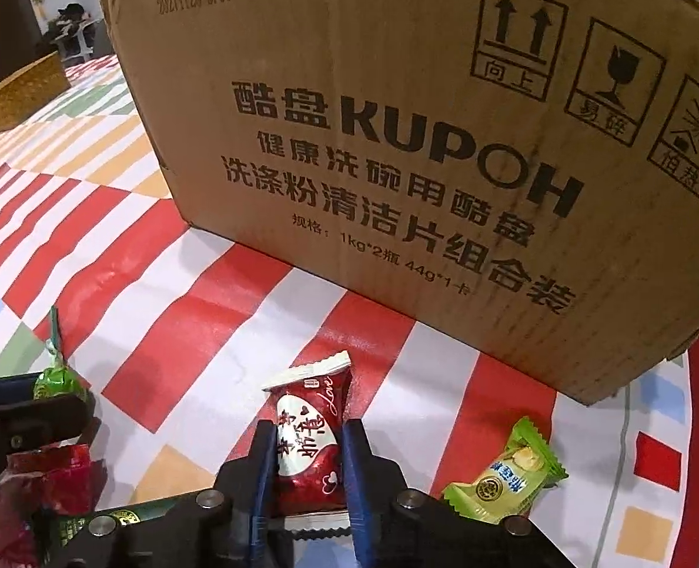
<question>Not the pixel distance, the real one: how far is the open cardboard box at pixel (x=421, y=133) from the small green candy at pixel (x=507, y=477)? Report lengths in cm. Digits only.</question>
<answer>11.0</answer>
<question>What is the Euclidean distance between the red heart-print snack packet at pixel (x=309, y=439) and point (x=571, y=211)? Report lengths in cm. Digits only.</question>
<answer>10.0</answer>
<question>From where this photo was taken, how far away is the small green candy at pixel (x=507, y=477)? Report lengths in cm. Digits only.</question>
<answer>10.3</answer>
<question>What's the z-distance of the open cardboard box at pixel (x=421, y=133) from the camera? Report lengths in cm. Digits only.</question>
<answer>8.6</answer>
<question>How far does the camera sit from the red heart-print snack packet at pixel (x=309, y=439)? Report lengths in cm. Digits only.</question>
<answer>10.6</answer>
